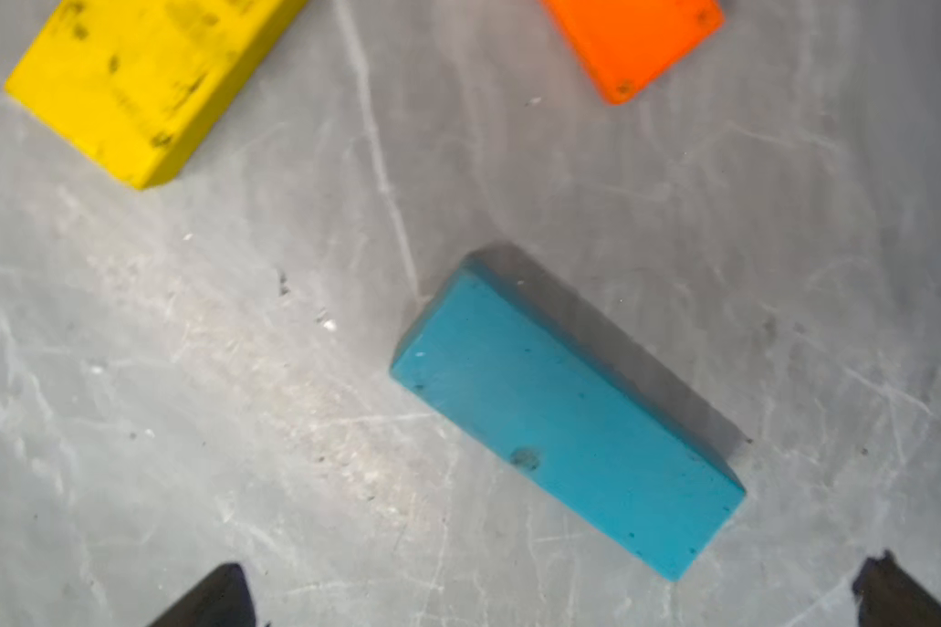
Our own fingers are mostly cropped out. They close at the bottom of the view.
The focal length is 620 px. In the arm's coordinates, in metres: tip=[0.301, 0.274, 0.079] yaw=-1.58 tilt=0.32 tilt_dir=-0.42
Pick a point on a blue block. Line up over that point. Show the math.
Blue block: at (487, 361)
Going straight down, the gripper lands at: (532, 442)
Offset right in the image ≈ -0.010 m
Offset up in the image ≈ 0.019 m
Image right, in the arm's axes = (cos(yaw), sin(yaw)) = (cos(-1.58), sin(-1.58)) = (-0.009, -1.000)
Image up, in the arm's axes = (-sin(yaw), cos(yaw)) = (1.000, -0.009)
Move = offset right × image right + offset up × image up = -0.010 × (-0.009, -1.000) + 0.019 × (1.000, -0.009) = (0.019, 0.010) m
Target = tip + move = (0.301, 0.274) + (0.019, 0.010) = (0.320, 0.284) m
Distance to move = √(0.019² + 0.010²) = 0.021 m
Lined up before the move (within 0.02 m)? 0.021 ≥ 0.02, so no
